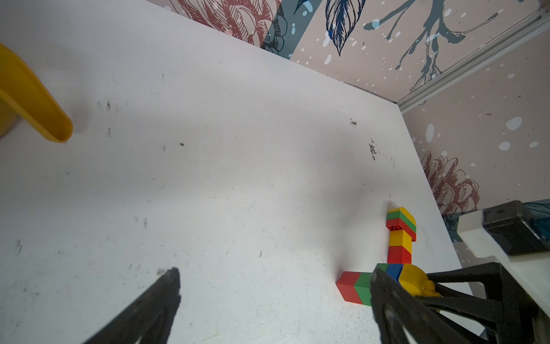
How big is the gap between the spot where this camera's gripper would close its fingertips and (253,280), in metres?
0.203

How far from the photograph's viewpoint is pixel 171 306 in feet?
0.286

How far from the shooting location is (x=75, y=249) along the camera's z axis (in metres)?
0.195

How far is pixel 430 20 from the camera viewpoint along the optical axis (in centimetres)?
50.6

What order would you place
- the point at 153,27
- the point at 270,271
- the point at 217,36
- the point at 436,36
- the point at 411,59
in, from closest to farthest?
1. the point at 270,271
2. the point at 153,27
3. the point at 217,36
4. the point at 436,36
5. the point at 411,59

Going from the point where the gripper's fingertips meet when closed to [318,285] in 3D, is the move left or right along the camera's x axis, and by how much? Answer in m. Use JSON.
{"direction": "right", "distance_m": 0.074}

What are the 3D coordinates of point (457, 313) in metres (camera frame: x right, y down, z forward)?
(0.188, 0.139, 0.197)

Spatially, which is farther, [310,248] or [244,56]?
[244,56]

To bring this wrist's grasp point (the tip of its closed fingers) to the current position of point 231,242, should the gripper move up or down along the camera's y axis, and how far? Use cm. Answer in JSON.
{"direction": "down", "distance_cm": 4.8}

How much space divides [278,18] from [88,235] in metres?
0.494

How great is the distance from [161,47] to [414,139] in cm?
88.3

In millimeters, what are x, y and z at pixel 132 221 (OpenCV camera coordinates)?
(-165, 58, 226)

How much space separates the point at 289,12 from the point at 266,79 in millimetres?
151

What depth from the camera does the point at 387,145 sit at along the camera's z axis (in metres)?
0.612

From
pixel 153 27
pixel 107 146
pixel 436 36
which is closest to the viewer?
pixel 107 146

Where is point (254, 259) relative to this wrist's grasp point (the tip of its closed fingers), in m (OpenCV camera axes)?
(-0.028, 0.074, 0.187)

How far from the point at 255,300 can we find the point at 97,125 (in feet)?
0.967

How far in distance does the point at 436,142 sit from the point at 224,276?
0.835 meters

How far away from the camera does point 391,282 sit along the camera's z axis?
82 millimetres

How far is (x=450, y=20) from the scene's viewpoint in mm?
513

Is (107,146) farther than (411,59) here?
No

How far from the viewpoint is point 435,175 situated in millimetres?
709

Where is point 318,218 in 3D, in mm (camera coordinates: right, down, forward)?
(87, 89, 370)

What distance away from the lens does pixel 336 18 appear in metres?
0.462

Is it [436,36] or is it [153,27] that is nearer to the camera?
[153,27]

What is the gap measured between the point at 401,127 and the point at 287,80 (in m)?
0.509

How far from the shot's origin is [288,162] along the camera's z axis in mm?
379
